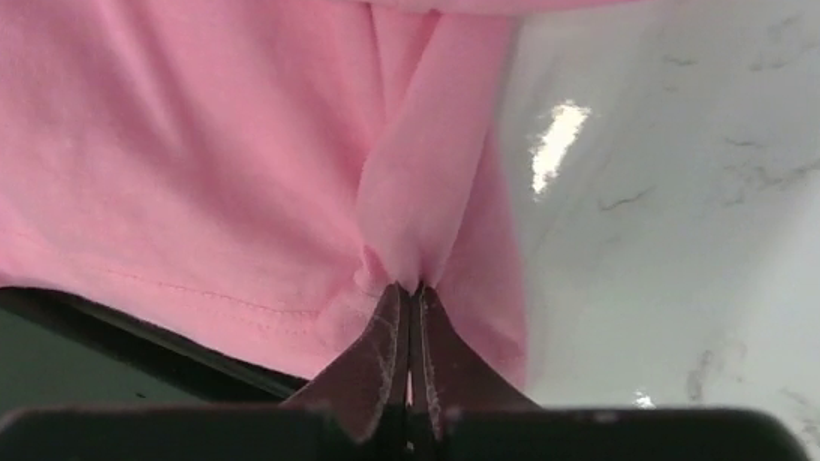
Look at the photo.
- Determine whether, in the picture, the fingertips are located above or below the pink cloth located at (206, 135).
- Below.
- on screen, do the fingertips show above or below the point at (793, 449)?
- Above.
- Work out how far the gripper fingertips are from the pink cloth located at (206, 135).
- Approximately 6.6 centimeters.
